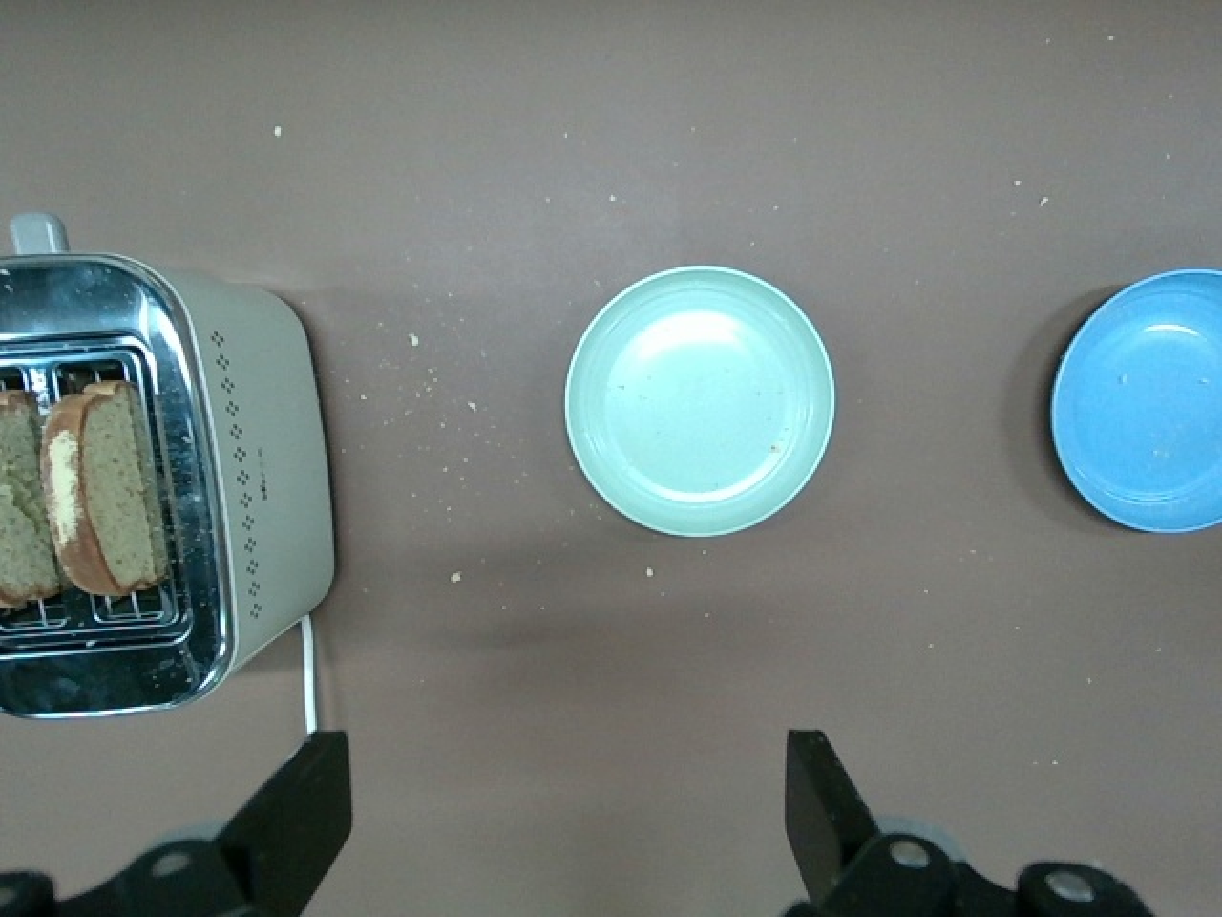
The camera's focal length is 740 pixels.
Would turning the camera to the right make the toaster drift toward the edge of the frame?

yes

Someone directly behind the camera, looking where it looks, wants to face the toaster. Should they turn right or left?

left

